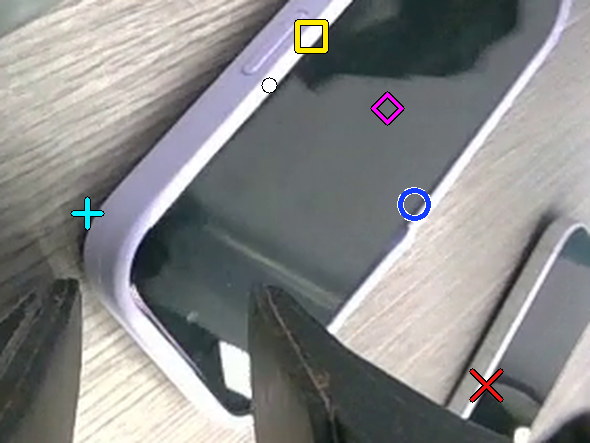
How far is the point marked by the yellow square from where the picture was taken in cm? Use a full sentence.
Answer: The estimated depth of the point marked by the yellow square from the camera is 15.8 centimeters.
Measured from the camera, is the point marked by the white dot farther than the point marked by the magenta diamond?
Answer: No
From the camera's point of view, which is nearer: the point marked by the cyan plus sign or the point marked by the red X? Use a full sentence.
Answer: Of the point marked by the cyan plus sign and the point marked by the red X, nearest the camera position is the point marked by the cyan plus sign.
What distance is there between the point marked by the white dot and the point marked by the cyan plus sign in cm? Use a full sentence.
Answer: The estimated distance from the point marked by the cyan plus sign to the point marked by the white dot is 4.1 centimeters.
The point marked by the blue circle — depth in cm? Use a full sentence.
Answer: The point marked by the blue circle sits 21.3 centimeters from the camera.
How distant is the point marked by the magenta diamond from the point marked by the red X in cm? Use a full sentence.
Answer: The Euclidean distance from the point marked by the red X to the point marked by the magenta diamond measures 15.2 centimeters.
